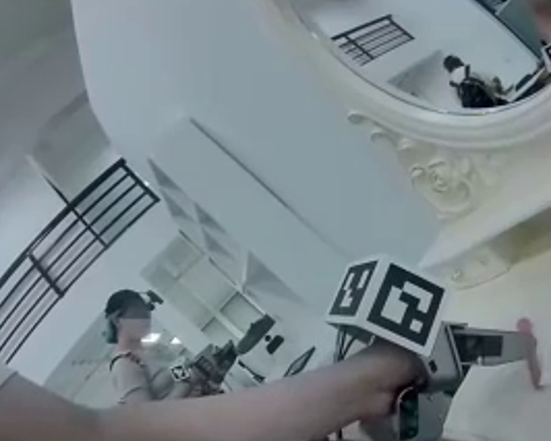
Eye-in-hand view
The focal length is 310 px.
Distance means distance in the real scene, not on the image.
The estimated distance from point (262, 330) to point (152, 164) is 1.6 meters.
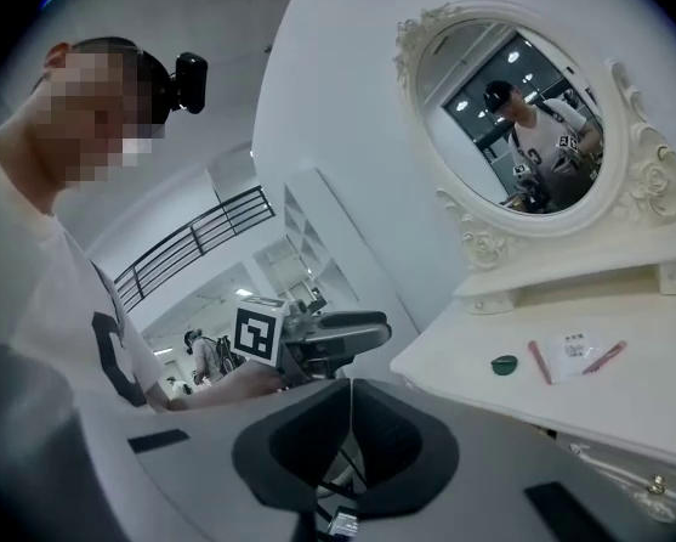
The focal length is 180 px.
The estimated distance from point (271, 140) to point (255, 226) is 1.8 meters.
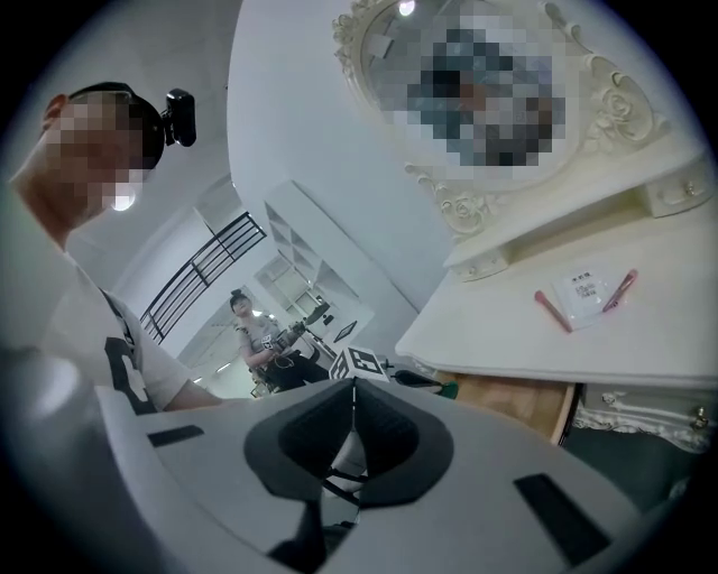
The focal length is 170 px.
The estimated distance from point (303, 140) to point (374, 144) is 0.5 meters.
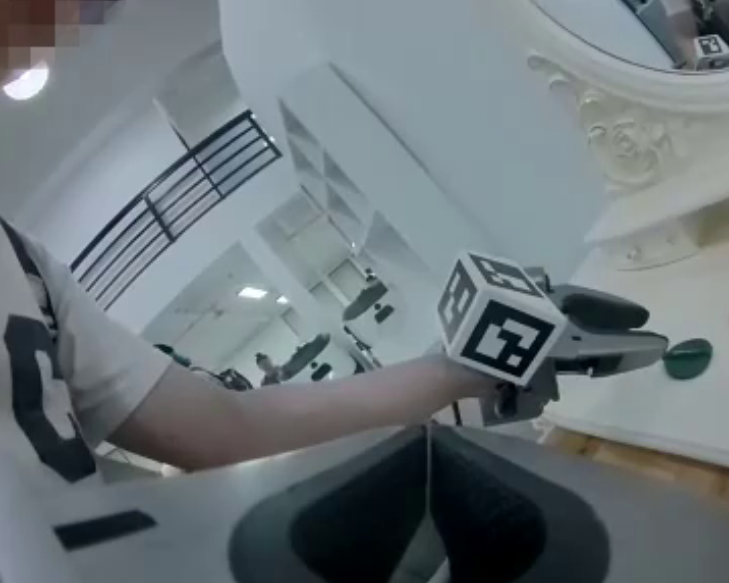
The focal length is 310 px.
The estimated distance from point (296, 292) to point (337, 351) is 1.0 meters.
